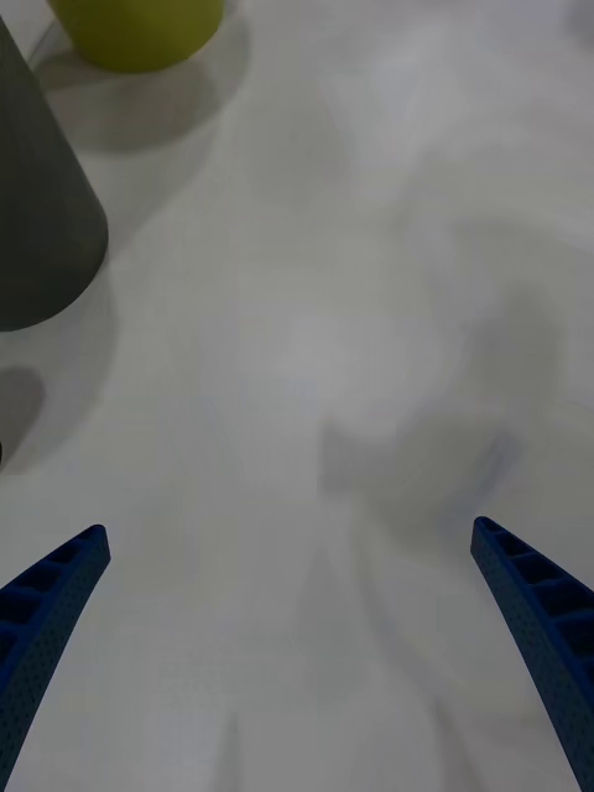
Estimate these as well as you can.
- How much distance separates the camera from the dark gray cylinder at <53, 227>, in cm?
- 33.2cm.
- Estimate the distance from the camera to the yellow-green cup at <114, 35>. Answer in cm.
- 42.3cm.
